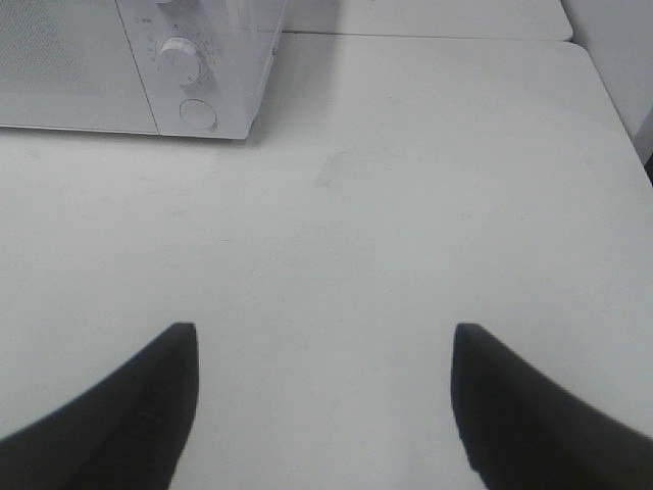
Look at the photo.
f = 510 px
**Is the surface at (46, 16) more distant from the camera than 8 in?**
yep

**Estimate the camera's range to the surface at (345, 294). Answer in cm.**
41.9 cm

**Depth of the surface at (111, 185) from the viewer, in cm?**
50.4 cm

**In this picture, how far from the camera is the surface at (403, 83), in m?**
0.619 m

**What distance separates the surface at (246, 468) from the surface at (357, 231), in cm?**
21.6 cm

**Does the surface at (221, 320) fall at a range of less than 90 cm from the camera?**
yep

